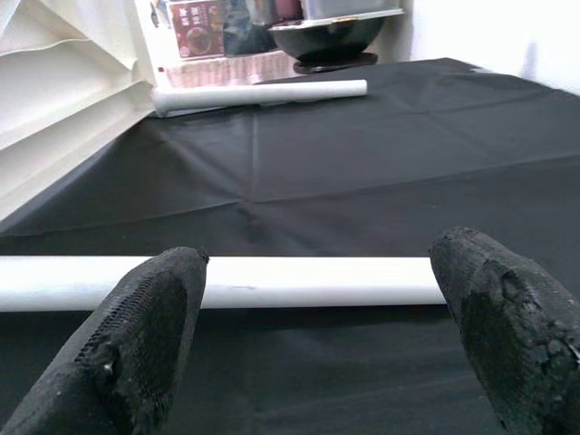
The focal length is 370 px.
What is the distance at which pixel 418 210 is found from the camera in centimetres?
28.5

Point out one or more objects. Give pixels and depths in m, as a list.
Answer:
- leg [273,282]: 0.194 m

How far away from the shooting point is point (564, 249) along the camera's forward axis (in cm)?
22.4

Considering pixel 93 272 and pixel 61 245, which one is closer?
pixel 93 272

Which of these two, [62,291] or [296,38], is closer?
[62,291]

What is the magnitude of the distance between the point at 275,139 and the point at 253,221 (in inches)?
7.86

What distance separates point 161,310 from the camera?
0.238 feet

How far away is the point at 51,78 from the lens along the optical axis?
369mm

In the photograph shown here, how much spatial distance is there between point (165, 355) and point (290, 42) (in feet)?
3.786

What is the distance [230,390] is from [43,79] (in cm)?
35.6

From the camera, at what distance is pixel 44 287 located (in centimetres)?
19.5

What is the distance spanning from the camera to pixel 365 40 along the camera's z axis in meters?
1.065

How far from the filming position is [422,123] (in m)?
0.461

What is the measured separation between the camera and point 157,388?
0.227 feet

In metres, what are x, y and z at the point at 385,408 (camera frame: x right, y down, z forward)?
(0.040, 0.082, 0.155)

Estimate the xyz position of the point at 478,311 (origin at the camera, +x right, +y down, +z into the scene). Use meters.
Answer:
(0.040, 0.021, 0.078)

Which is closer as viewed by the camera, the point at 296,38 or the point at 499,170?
the point at 499,170

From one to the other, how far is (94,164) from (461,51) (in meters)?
0.766
